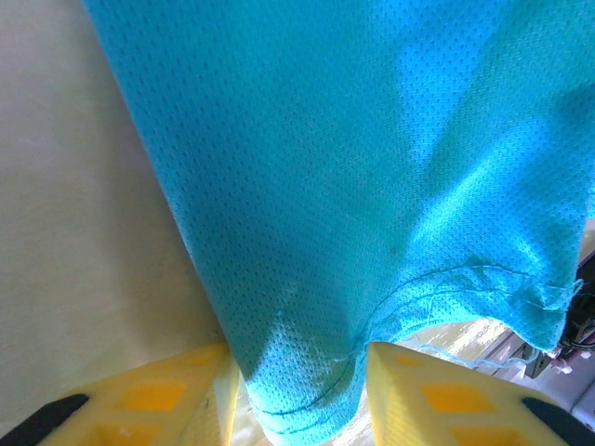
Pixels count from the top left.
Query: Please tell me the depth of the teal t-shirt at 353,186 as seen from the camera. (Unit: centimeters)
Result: Looks like 8.8 cm.
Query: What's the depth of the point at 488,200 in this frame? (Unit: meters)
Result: Approximately 0.110 m.
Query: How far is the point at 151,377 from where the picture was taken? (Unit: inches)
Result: Roughly 2.8 in from the viewpoint.
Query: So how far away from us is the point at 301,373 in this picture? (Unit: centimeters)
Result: 9.1 cm, roughly.
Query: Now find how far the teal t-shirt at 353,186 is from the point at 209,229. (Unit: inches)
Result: Looks like 1.4 in.
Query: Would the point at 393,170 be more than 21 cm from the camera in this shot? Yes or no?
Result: No.
